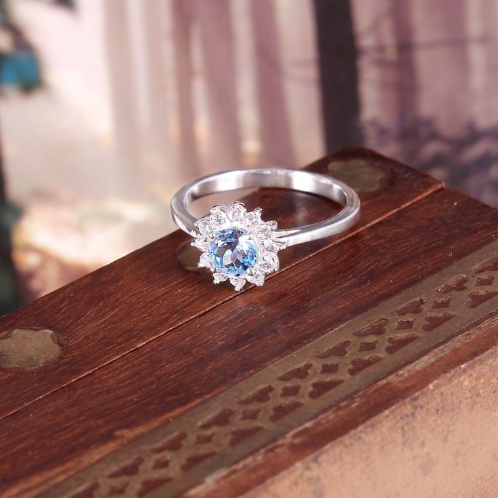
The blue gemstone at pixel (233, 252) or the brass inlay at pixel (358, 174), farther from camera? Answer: The brass inlay.
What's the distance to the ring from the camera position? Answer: 14.1 cm.
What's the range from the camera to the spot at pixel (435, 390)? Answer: 12.8 cm.
